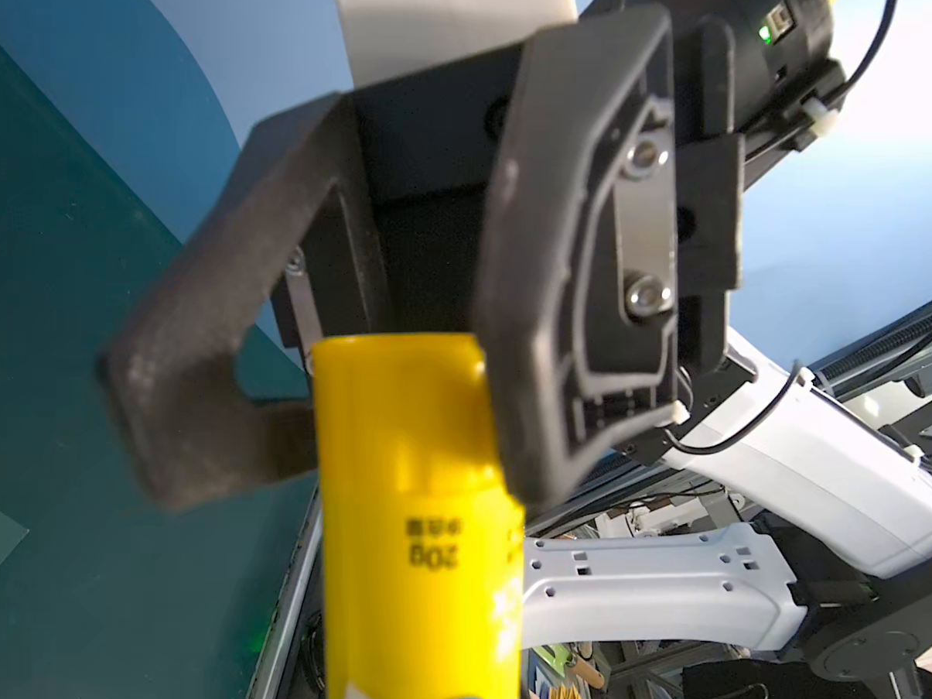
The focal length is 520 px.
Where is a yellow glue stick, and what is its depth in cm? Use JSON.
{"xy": [425, 521], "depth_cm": 6.4}
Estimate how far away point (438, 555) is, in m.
0.064
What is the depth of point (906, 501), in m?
0.282
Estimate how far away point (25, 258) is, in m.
0.343
